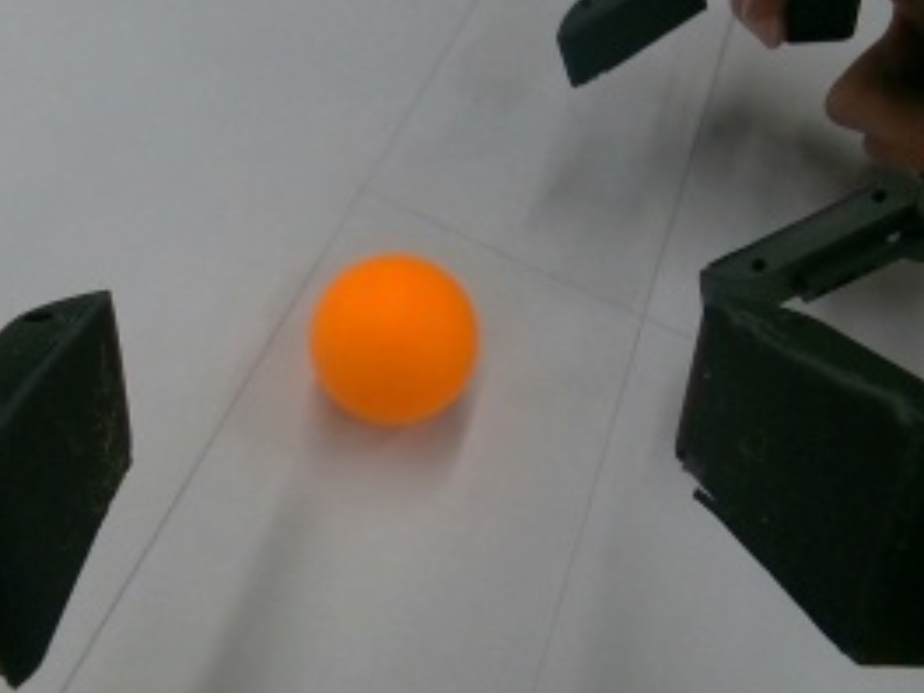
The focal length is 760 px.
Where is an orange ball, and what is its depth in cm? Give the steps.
Location: (397, 330)
Endpoints: (357, 413), (432, 263)
Size in pixels = sqrt((432 - 357)^2 + (413 - 263)^2) = 168 px
True size: about 3.8 cm
Depth = focal length * true size / size in pixels = 760 * 3.8 / 168 = 17.2 cm
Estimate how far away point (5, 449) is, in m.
0.07
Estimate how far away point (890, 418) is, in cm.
7.3
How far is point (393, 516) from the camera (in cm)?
18.3
